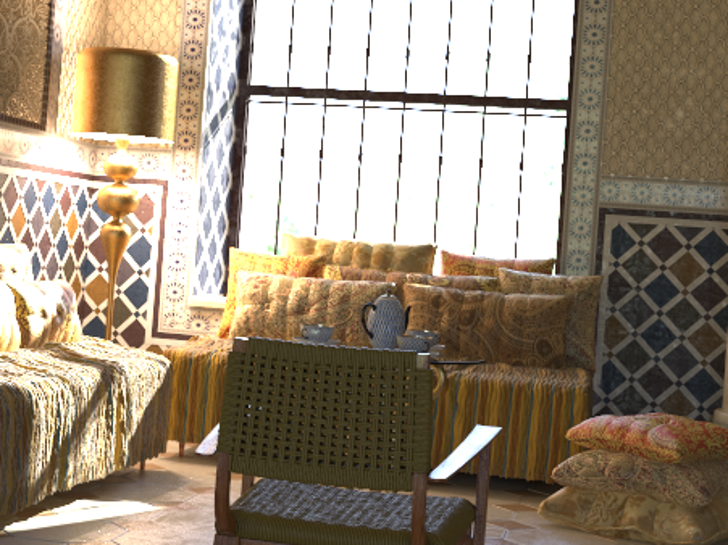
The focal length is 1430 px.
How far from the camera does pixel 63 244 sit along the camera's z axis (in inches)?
421

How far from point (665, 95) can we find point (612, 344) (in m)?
1.84

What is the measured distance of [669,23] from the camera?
34.1 feet

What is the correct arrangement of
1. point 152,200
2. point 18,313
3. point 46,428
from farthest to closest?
point 152,200 → point 18,313 → point 46,428

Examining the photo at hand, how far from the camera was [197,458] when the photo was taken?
974 centimetres

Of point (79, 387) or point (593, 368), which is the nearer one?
point (79, 387)

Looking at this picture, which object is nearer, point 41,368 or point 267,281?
point 41,368

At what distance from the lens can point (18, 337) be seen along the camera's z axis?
317 inches

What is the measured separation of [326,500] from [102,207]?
5.84 metres

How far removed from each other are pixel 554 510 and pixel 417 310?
214cm

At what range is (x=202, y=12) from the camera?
1102cm

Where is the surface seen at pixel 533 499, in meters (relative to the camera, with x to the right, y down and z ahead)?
(1.08, 1.44, 9.20)

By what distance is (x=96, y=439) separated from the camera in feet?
25.8

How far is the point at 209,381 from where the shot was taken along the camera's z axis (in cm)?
963

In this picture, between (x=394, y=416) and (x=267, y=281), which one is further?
(x=267, y=281)

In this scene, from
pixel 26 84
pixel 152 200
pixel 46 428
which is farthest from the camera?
pixel 152 200

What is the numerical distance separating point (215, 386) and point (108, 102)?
7.03 feet

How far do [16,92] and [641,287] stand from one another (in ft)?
15.3

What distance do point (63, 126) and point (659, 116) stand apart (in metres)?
4.36

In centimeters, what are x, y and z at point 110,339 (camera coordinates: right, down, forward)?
(-184, 49, 1034)

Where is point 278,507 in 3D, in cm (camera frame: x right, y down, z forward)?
(-28, 76, 463)

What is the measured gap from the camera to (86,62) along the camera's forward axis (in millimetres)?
10051

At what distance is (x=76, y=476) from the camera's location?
7.62 metres
